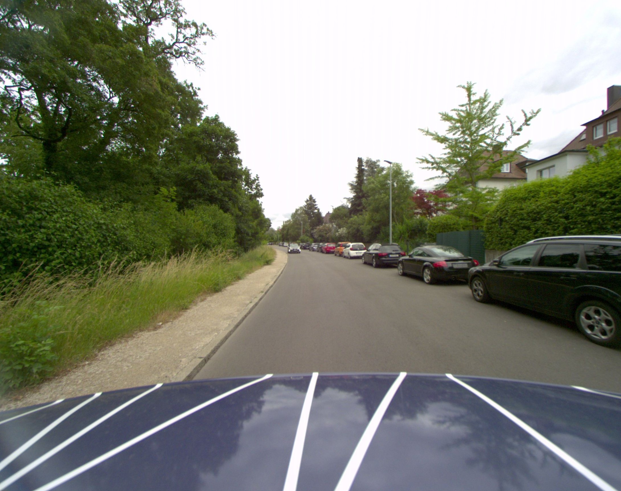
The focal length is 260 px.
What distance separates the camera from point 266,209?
38941 millimetres

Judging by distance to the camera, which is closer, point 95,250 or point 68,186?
point 95,250

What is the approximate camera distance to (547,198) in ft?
27.0

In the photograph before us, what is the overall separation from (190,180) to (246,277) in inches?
328

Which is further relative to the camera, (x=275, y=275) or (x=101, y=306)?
(x=275, y=275)

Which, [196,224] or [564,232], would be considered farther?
[196,224]

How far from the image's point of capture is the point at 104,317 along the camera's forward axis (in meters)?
3.81

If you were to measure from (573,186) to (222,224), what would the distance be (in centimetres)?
1358

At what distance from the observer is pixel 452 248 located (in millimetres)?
13005

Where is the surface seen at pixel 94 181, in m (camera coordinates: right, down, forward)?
(-8.70, -2.59, 10.70)

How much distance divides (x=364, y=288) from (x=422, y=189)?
2388cm

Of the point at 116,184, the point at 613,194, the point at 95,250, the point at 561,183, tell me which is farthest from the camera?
the point at 116,184

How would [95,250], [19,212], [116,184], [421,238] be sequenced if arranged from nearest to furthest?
[19,212], [95,250], [116,184], [421,238]

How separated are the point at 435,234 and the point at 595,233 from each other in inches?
387

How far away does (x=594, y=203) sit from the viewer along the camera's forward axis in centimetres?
669

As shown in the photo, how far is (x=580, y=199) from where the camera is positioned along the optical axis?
700cm

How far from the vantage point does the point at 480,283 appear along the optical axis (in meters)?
6.28

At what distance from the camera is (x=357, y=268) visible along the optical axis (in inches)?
627

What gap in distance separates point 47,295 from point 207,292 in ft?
11.2

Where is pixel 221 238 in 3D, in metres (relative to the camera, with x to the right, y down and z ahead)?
(-4.57, -0.34, 13.56)

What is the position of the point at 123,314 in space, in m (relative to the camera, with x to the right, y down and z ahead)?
(-3.27, 1.20, 4.65)

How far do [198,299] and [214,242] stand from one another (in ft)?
18.4

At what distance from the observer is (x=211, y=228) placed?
1281cm
